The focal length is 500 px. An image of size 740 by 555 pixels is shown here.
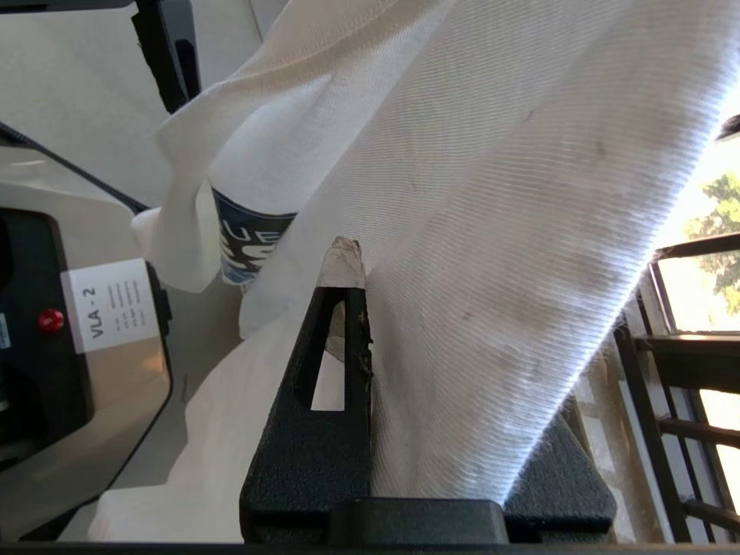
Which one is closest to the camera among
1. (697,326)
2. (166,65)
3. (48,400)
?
(166,65)

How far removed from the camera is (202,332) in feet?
2.800

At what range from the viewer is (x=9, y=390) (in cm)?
56.6

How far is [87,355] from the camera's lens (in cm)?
58.8

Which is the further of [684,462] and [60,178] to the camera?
[684,462]

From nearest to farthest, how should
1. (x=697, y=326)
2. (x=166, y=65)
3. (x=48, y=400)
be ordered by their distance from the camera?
(x=166, y=65) < (x=48, y=400) < (x=697, y=326)

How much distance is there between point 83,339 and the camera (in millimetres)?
588

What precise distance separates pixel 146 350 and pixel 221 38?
0.636m

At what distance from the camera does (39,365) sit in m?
0.575

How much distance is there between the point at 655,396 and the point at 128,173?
3.030 feet

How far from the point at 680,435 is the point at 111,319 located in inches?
31.61

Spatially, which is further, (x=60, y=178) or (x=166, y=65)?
(x=60, y=178)

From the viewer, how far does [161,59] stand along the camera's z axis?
0.227 m

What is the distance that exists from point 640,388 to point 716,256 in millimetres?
238

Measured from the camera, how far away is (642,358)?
0.760 m

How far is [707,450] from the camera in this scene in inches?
29.51

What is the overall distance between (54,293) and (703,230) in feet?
2.662

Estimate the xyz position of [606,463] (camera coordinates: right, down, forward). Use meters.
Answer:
(0.384, 0.303, 0.814)

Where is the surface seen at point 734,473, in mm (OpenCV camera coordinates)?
(535, 288, 739)

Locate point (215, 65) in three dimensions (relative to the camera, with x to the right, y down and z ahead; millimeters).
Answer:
(-288, -395, 928)

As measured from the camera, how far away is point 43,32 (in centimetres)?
81.6

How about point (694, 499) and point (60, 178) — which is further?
point (694, 499)

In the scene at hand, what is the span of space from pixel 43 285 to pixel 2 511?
257 millimetres
